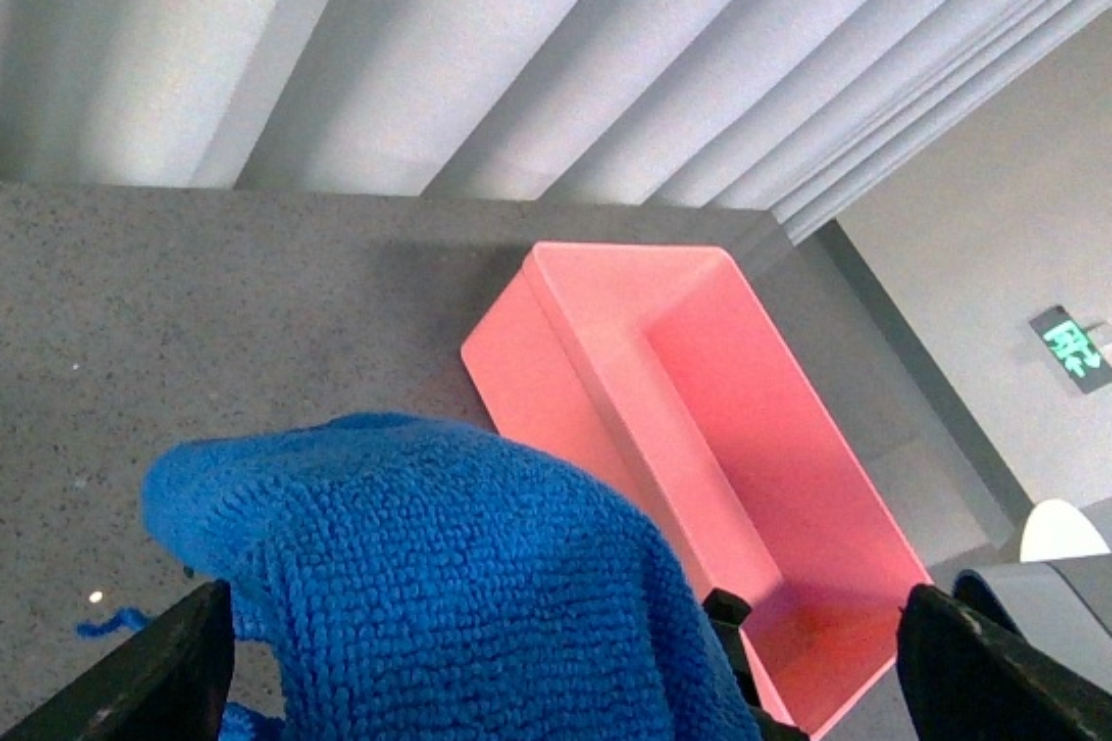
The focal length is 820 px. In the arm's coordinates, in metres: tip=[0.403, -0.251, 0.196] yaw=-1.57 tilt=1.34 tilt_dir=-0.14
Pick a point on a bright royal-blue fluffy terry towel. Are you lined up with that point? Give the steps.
Bright royal-blue fluffy terry towel: at (517, 739)
Going straight down, the gripper lands at: (508, 656)
Gap right in the image ≈ 0.002 m
Gap up in the image ≈ -0.011 m
Image right, in the arm's axes = (cos(yaw), sin(yaw)) = (cos(-1.57), sin(-1.57)) = (0.001, -1.000)
Image up, in the arm's axes = (-sin(yaw), cos(yaw)) = (1.000, 0.001)
Move = gap right × image right + gap up × image up = 0.002 × (0.001, -1.000) + (-0.011) × (1.000, 0.001) = (-0.011, -0.002) m
Goal = tip + move = (0.403, -0.251) + (-0.011, -0.002) = (0.392, -0.253) m
Length of the move = √((-0.011)² + (-0.002)²) = 0.011 m
Lined up (within 0.02 m)? 0.011 < 0.02, so yes
